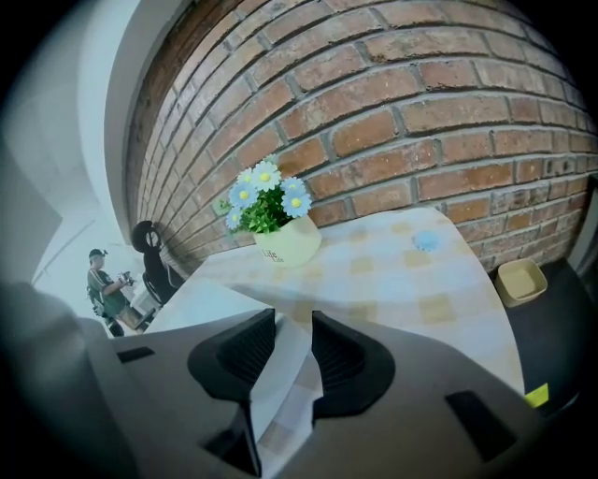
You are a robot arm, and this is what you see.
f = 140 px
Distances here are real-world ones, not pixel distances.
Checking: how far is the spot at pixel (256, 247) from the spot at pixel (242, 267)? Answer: As the crow flies, the spot at pixel (256, 247) to the spot at pixel (242, 267) is 0.075 meters.
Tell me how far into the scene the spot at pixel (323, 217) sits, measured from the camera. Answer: The camera sees the spot at pixel (323, 217) at a depth of 0.295 meters.
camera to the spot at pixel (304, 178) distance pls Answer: Along the camera's viewing axis, the spot at pixel (304, 178) is 0.257 meters out.
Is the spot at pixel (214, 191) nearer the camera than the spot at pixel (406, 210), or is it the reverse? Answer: The nearer to the camera, of the spot at pixel (214, 191) and the spot at pixel (406, 210), is the spot at pixel (406, 210).
